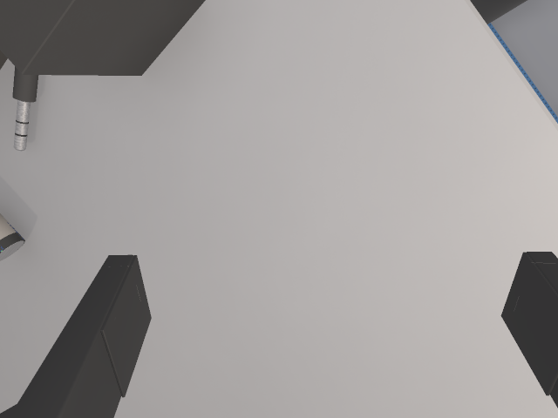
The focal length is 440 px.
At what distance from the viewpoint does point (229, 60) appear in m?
0.22

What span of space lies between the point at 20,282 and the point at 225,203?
0.16m

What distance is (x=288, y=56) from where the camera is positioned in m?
0.21

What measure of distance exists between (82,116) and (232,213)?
10.1 cm

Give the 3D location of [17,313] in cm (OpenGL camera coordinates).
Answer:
(-17.9, -7.2, -30.4)

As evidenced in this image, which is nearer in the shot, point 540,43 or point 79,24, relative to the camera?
point 79,24

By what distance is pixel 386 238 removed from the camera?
0.22m

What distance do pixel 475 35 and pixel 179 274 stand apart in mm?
196

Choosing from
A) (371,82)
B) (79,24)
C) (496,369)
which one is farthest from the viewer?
(496,369)

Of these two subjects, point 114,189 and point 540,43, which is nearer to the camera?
point 114,189

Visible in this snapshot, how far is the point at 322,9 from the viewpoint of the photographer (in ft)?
0.66

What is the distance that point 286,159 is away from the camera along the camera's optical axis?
226 mm

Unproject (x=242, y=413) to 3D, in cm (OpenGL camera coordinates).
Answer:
(-2.3, -12.8, -27.8)

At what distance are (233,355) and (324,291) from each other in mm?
73

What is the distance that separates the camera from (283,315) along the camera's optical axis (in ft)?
0.82

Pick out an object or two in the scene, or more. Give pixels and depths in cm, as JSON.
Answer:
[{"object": "plug", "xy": [24, 97], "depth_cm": 24.3}]

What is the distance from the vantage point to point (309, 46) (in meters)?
0.21

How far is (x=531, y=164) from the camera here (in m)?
0.20
